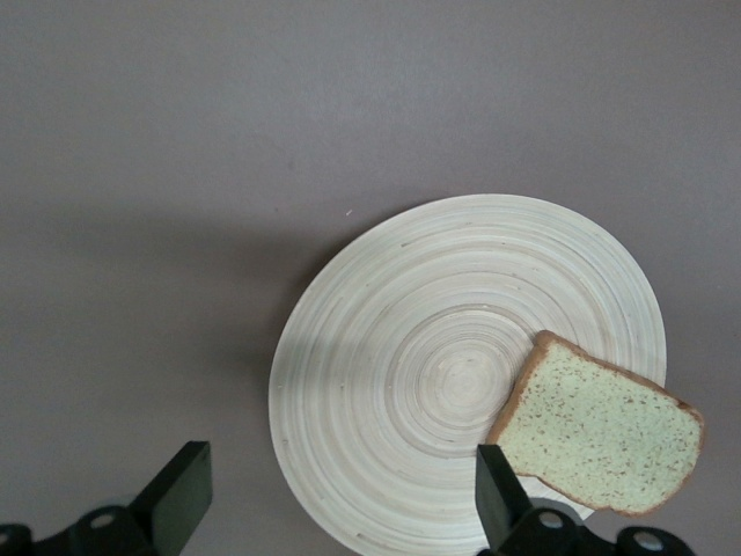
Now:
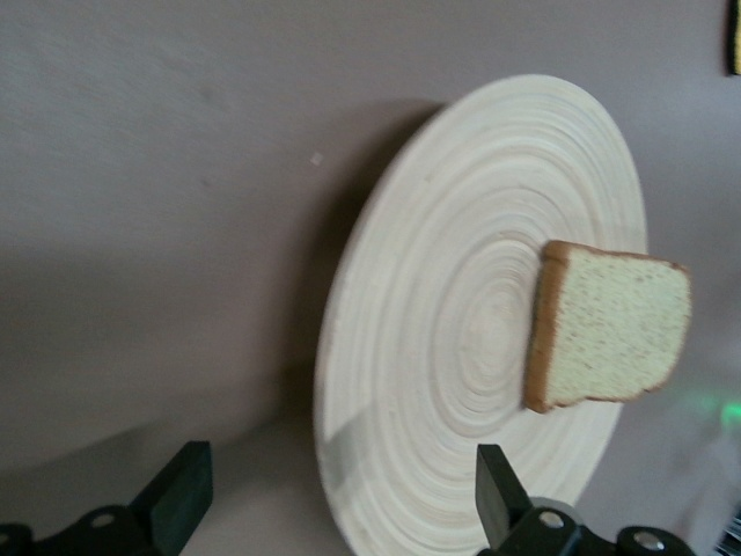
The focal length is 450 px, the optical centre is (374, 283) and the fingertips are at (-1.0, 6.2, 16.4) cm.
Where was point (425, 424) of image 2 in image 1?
[372, 413]
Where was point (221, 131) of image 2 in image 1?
[294, 185]
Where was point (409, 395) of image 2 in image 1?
[362, 384]
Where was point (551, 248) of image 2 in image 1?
[539, 336]
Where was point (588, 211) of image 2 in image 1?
[598, 321]
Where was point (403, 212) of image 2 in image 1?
[375, 259]
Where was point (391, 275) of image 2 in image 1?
[361, 296]
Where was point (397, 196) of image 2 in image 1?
[368, 247]
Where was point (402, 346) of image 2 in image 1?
[364, 349]
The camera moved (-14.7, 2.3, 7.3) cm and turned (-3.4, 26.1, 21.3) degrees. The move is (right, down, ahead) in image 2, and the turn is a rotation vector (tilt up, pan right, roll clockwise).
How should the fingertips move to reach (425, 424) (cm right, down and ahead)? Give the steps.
Match in image 1: (372, 413)
Lens distortion: small
Without the rotation = (372, 413) rotated by (3.4, -26.1, -21.3) degrees = (207, 426)
Parallax in x = 207 - 425 = -218 px
Pixels from centre = 207 - 374 = -167 px
Depth = (focal length * move right - pixels from centre * move ahead) / parallax = (450 * (-14.7) - (-167) * 7.3) / (-218) = (-6615 - (-1219.1)) / (-218) = -5395.9 / (-218) = 24.8 cm
Right of the camera = (x - centre x) * depth / focal length = (425 - 374) * 24.8 / 450 = 2.8 cm
Down from the camera = (y - centre y) * depth / focal length = (424 - 283) * 24.8 / 450 = 7.8 cm
From the fingertips = (right, down, depth) - fingertips = (2.8, 7.8, 24.8) - (-1.0, 6.2, 16.4) = (3.8, 1.6, 8.4) cm
Would closing now pinch that exact spot? no
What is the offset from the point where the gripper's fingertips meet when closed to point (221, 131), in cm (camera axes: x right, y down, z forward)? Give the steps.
Match in image 1: (294, 185)
Lens distortion: small
Without the rotation = (294, 185) rotated by (3.4, -26.1, -21.3) degrees = (-1, 220)
Parallax in x = -1 - 221 = -222 px
Pixels from centre = -1 - 374 = -375 px
Depth = (focal length * move right - pixels from centre * move ahead) / parallax = (450 * (-14.7) - (-375) * 7.3) / (-222) = (-6615 - (-2737.5)) / (-222) = -3877.5 / (-222) = 17.5 cm
Right of the camera = (x - centre x) * depth / focal length = (221 - 374) * 17.5 / 450 = -6.0 cm
Down from the camera = (y - centre y) * depth / focal length = (131 - 283) * 17.5 / 450 = -5.9 cm
From the fingertips = (right, down, depth) - fingertips = (-6.0, -5.9, 17.5) - (-1.0, 6.2, 16.4) = (-5.0, -12.1, 1.1) cm
Would closing now pinch that exact spot? no
